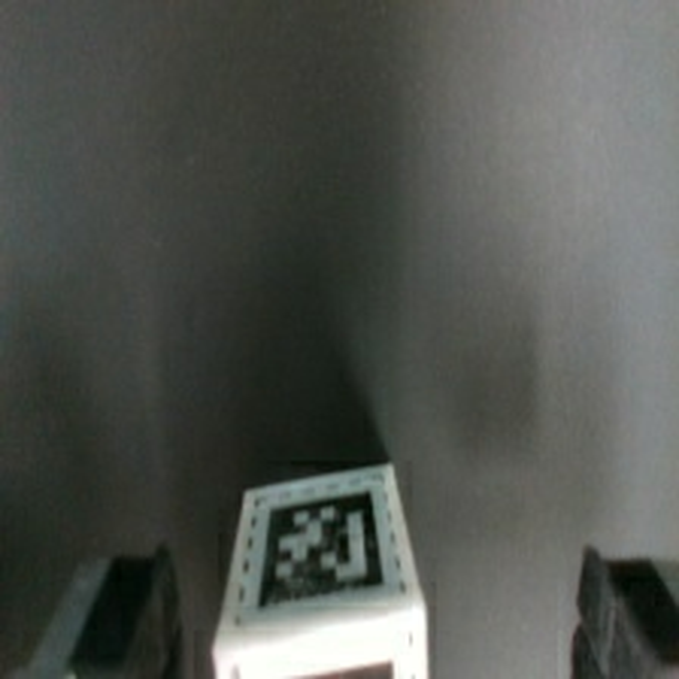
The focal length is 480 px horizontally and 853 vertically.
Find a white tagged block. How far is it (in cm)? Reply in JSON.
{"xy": [322, 577], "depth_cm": 7.8}
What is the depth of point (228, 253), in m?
0.093
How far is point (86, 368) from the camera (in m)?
0.094
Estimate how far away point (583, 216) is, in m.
0.097
